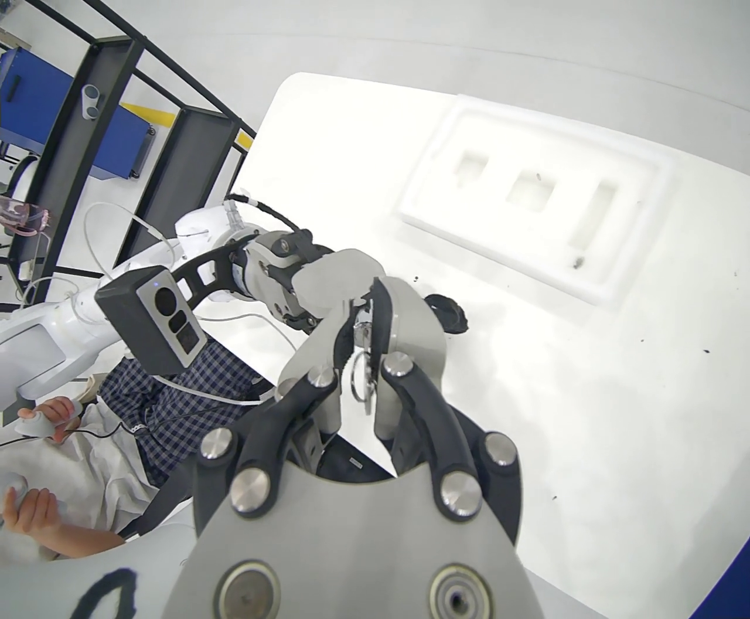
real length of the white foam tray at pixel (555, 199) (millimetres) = 319
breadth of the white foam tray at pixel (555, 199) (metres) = 0.22
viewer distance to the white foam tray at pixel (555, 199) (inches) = 14
